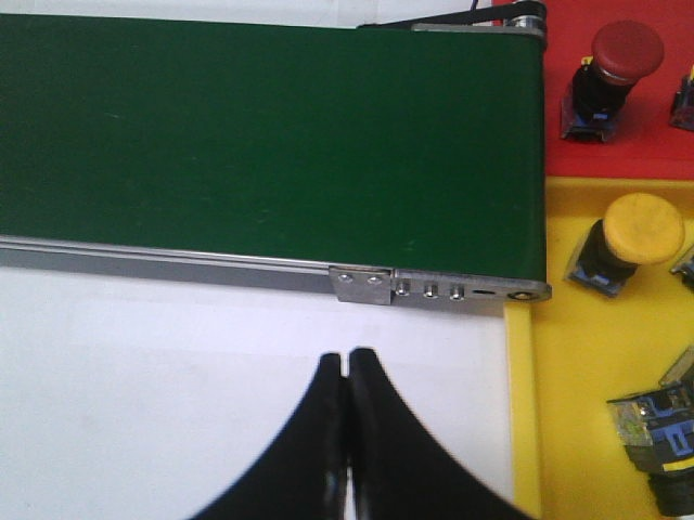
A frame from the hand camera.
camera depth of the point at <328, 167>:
294 mm
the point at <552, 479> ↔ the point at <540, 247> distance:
133 mm
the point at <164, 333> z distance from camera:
343 mm
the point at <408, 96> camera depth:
305 mm
